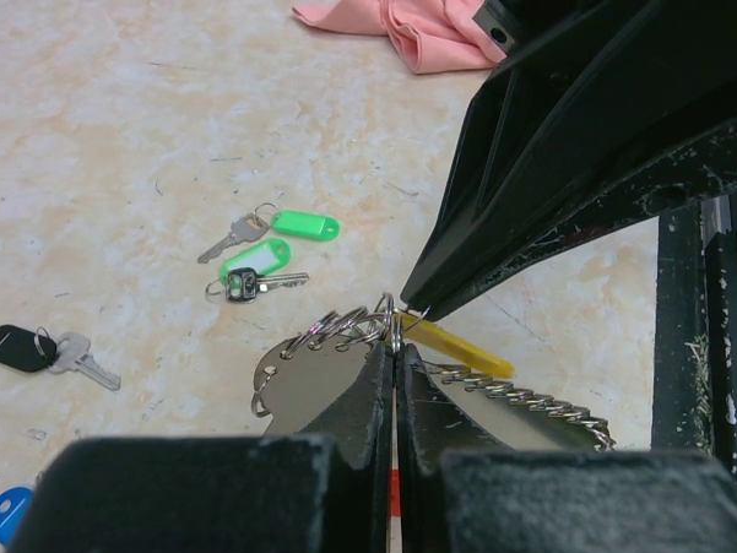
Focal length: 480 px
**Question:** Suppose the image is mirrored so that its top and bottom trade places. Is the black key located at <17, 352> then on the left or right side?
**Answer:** Left

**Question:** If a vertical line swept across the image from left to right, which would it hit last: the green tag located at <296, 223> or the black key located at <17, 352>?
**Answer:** The green tag

